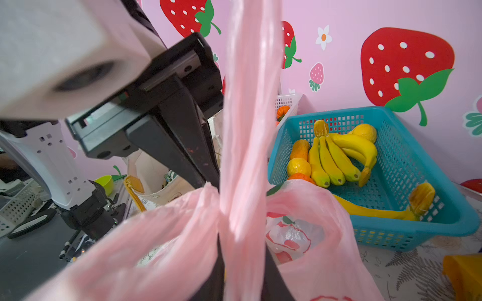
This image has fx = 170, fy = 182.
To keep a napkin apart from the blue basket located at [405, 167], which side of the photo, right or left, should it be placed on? Left.
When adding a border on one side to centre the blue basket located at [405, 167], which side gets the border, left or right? Right.
